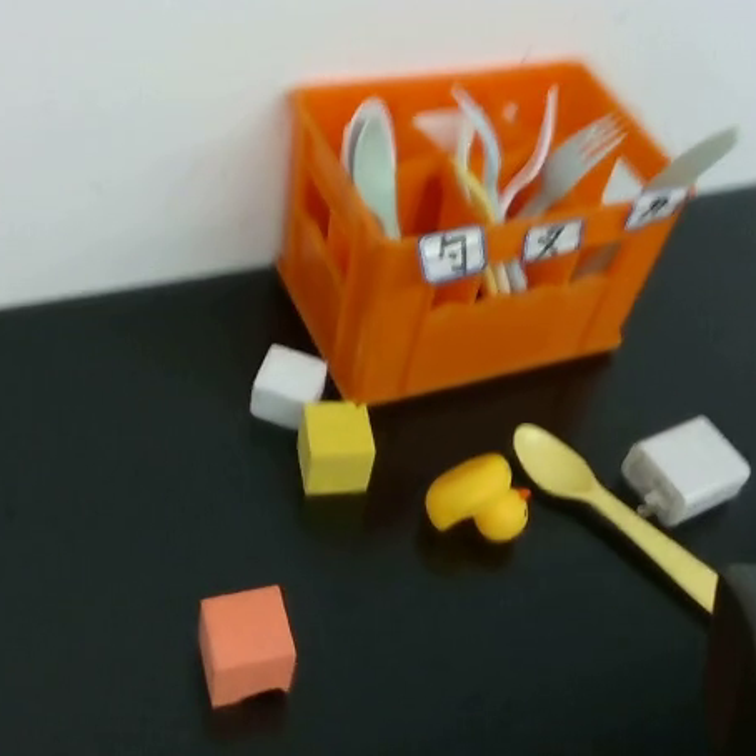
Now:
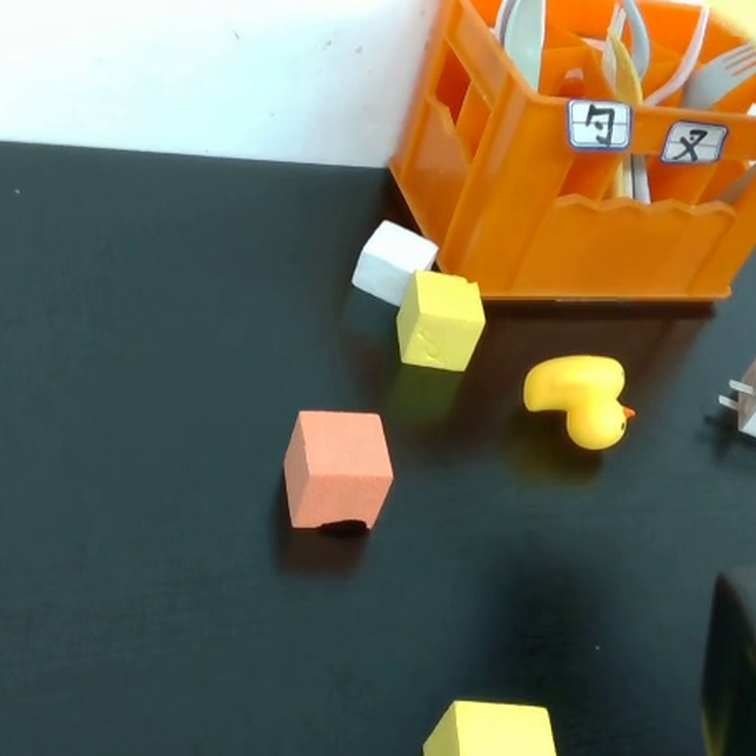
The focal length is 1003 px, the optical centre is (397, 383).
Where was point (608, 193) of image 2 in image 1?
[481, 292]
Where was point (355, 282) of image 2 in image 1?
[253, 411]
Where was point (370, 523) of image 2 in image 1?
[286, 688]
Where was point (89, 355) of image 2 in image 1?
out of view
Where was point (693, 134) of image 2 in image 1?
[550, 232]
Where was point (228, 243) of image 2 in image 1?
[124, 394]
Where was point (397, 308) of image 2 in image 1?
[295, 434]
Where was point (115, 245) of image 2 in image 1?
[12, 424]
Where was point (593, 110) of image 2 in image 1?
[445, 242]
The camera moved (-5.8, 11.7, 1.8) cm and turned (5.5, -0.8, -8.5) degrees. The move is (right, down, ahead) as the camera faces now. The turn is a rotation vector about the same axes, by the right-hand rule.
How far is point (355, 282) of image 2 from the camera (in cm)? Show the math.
Match in image 1: (253, 411)
Lens distortion: small
Without the rotation = (253, 411) rotated by (-5.5, 0.8, 8.5) degrees = (257, 487)
Disparity in y = 487 − 282 = 205 px
Pixels from centre = 487 − 383 = 104 px
Depth = (focal length × move down − pixels from centre × move ahead) ÷ disparity = (1003 × 11.7 − 104 × 1.8) ÷ 205 = (11735.1 − 187.2) ÷ 205 = 11547.9 ÷ 205 = 56.3 cm
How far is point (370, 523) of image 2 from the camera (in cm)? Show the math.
Match in image 1: (286, 688)
Lens distortion: small
Without the rotation = (286, 688) rotated by (-5.5, 0.8, 8.5) degrees = (244, 776)
Disparity in y = 776 − 523 = 253 px
Pixels from centre = 776 − 383 = 393 px
Depth = (focal length × move down − pixels from centre × move ahead) ÷ disparity = (1003 × 11.7 − 393 × 1.8) ÷ 253 = (11735.1 − 707.4) ÷ 253 = 11027.7 ÷ 253 = 43.6 cm
